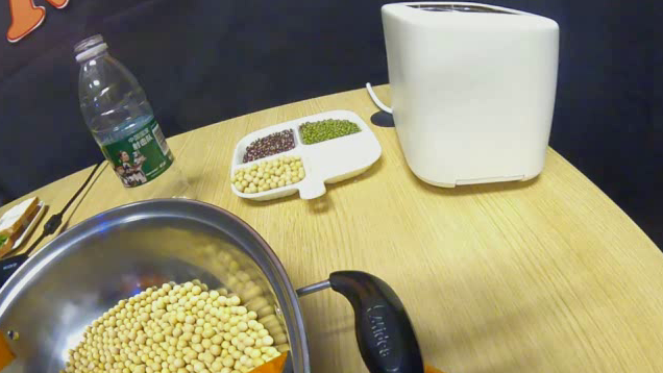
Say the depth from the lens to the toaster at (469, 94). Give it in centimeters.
21.6 cm, roughly.
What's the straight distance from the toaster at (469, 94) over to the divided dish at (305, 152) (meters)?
Close to 0.179 m.
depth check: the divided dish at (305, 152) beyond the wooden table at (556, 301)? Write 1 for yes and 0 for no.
1
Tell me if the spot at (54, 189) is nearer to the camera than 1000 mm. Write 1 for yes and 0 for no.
1
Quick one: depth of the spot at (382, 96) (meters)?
Close to 0.482 m.
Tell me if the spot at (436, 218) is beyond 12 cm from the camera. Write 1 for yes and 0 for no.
1
